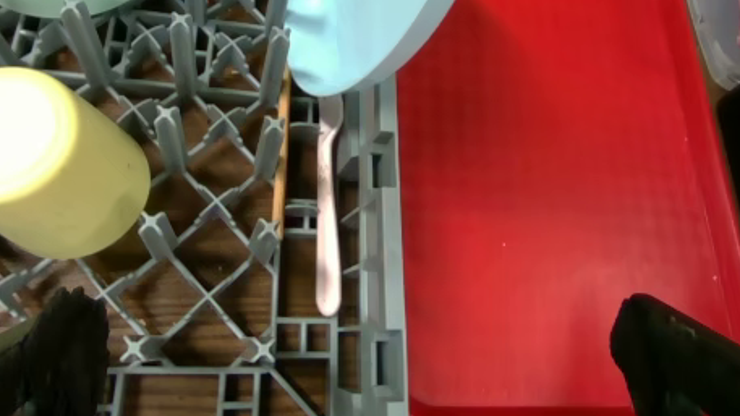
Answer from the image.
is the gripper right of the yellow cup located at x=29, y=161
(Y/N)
Y
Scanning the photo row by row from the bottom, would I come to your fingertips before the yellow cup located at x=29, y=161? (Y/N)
Y.
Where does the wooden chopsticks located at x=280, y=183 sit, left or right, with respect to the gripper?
Left, no doubt.
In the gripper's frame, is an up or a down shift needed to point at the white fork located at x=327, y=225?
In the gripper's frame, the vertical direction toward the white fork located at x=327, y=225 is down.
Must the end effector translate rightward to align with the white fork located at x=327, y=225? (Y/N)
N
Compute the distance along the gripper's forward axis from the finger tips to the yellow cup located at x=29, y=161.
10.2 cm.
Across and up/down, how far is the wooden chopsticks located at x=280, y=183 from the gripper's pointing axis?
The gripper should go 4.9 cm to the left and 9.0 cm down.
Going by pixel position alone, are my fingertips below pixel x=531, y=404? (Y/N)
N.
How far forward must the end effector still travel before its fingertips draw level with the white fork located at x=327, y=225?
Still 18.9 cm.
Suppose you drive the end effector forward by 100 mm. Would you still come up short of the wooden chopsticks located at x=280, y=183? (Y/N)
Y
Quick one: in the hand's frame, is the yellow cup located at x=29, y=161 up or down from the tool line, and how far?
The gripper's vertical error to the yellow cup located at x=29, y=161, expressed in its own frame, is 2.2 cm down.
